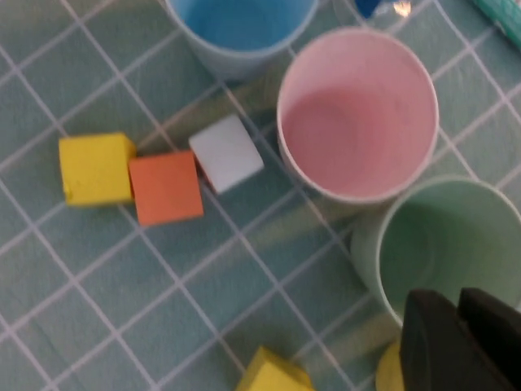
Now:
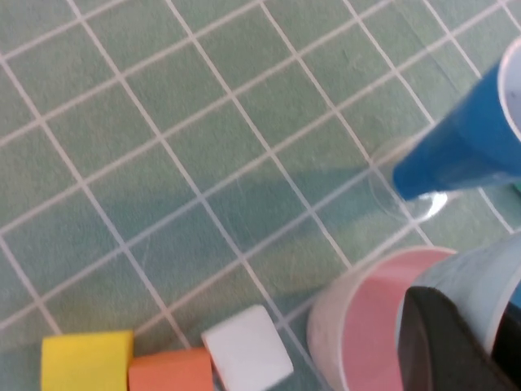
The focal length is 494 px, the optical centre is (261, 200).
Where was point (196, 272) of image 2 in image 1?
[183, 95]
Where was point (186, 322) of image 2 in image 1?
[178, 137]
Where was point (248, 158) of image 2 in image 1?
out of view
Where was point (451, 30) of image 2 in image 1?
out of view
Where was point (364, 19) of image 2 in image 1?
out of view
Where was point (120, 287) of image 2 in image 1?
[120, 109]
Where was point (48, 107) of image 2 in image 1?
out of view
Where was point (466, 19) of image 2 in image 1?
out of view
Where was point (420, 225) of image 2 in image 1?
hidden
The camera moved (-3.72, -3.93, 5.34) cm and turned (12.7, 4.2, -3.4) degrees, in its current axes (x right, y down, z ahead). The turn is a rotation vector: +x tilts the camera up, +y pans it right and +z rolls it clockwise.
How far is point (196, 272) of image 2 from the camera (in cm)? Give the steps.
Match in image 1: (183, 95)
Lens distortion: small
With the camera's turn undone = (183, 95) rotated by (-12.7, -4.2, 3.4) degrees = (151, 200)
Disparity in y = 200 - 272 = -72 px
Pixels from centre = 200 - 200 = 0 px
Depth = (focal length * move down - pixels from centre * move ahead) / disparity = (494 * (-3.93) - 0 * 5.34) / (-72) = (-1941.42 - 0) / (-72) = -1941.42 / (-72) = 27.0 cm
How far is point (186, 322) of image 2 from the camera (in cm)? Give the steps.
Match in image 1: (178, 137)
Lens distortion: small
With the camera's turn undone = (178, 137) rotated by (-12.7, -4.2, 3.4) degrees = (141, 241)
Disparity in y = 241 - 322 = -81 px
Pixels from centre = 241 - 200 = 41 px
Depth = (focal length * move down - pixels from centre * move ahead) / disparity = (494 * (-3.93) - 41 * 5.34) / (-81) = (-1941.42 - 218.94) / (-81) = -2160.36 / (-81) = 26.7 cm
